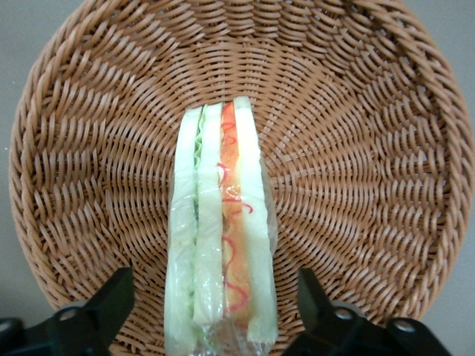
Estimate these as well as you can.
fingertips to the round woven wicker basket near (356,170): 5.0 inches.
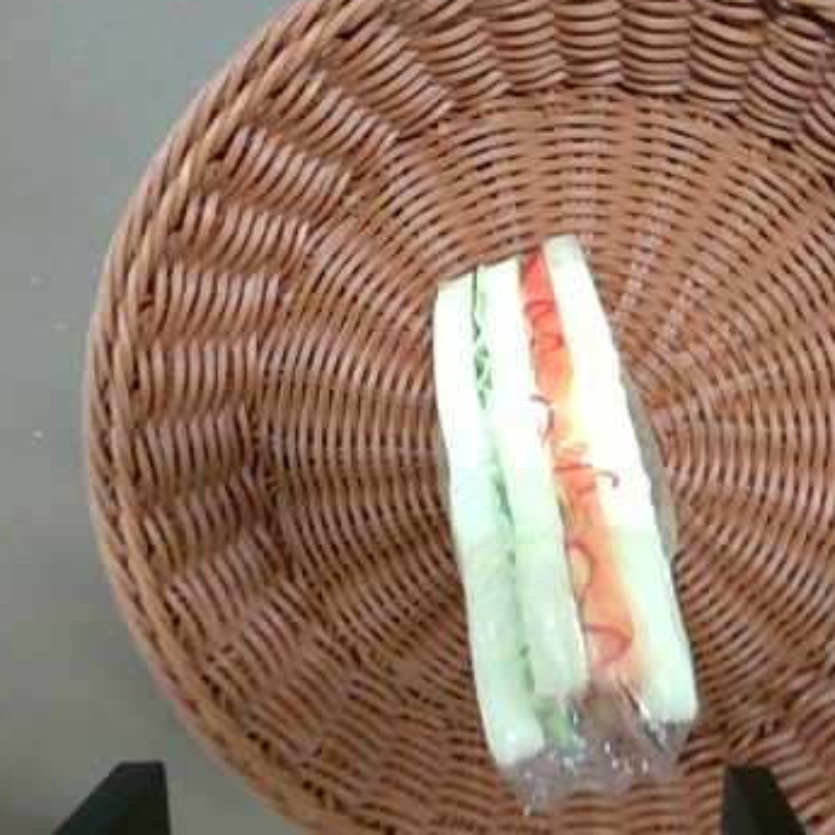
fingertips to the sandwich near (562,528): 2.9 inches.
